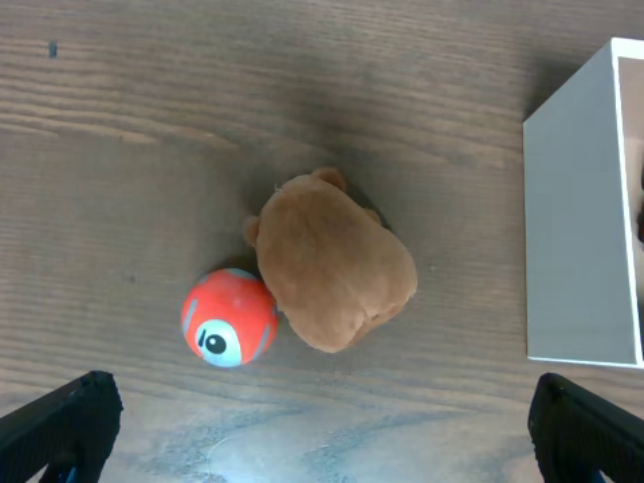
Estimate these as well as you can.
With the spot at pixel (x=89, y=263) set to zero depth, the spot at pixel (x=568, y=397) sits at -0.220 metres.
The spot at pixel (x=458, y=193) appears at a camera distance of 0.334 metres.
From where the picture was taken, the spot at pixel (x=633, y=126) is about 0.336 metres away.
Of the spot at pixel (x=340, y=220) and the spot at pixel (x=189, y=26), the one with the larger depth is the spot at pixel (x=189, y=26).
